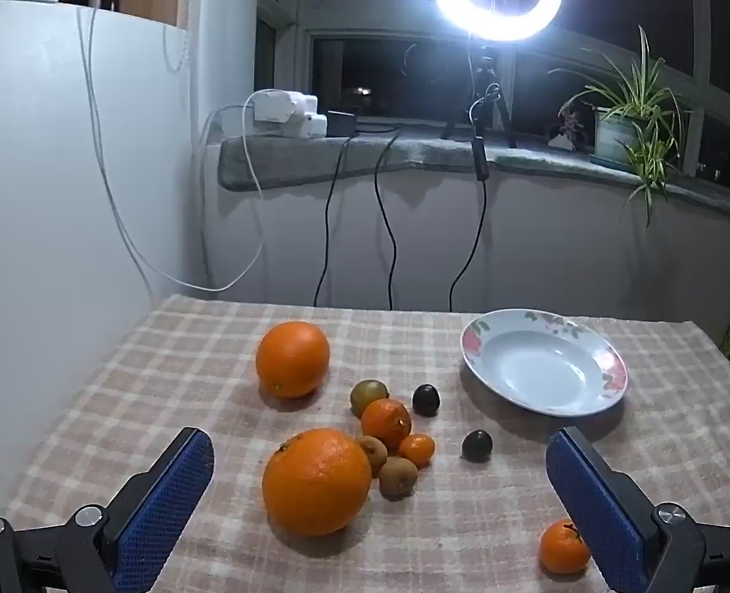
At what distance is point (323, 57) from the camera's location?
1216 millimetres

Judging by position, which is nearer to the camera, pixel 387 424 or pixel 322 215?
pixel 387 424

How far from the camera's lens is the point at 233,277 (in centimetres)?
70.1

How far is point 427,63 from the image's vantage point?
47.78 inches

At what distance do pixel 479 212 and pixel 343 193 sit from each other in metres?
0.224

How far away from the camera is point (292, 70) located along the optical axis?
116.6 centimetres

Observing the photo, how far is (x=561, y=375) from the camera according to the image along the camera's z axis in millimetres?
377

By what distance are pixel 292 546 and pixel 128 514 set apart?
0.195m

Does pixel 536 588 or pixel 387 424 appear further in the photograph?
pixel 387 424

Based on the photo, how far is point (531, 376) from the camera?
1.240ft

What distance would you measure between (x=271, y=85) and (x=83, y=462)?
4.069 feet

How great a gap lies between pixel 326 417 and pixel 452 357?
15.9 centimetres

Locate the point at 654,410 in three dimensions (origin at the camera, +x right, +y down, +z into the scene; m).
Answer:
(0.307, 0.117, 0.327)

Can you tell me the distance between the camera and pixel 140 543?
6.0 centimetres

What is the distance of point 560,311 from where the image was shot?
699mm

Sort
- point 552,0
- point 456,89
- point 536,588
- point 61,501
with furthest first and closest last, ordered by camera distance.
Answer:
point 456,89 → point 552,0 → point 61,501 → point 536,588

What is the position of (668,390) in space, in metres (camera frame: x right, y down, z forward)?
(0.351, 0.105, 0.352)

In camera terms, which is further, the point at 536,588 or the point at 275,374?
the point at 275,374

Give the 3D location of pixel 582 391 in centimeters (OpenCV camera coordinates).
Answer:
(21.9, 9.5, 35.0)

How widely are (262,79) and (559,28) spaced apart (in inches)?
41.26

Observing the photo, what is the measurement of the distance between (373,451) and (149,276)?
40.3 cm

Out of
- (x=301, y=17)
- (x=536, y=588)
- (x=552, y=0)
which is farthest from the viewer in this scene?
(x=301, y=17)

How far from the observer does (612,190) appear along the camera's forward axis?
0.586m
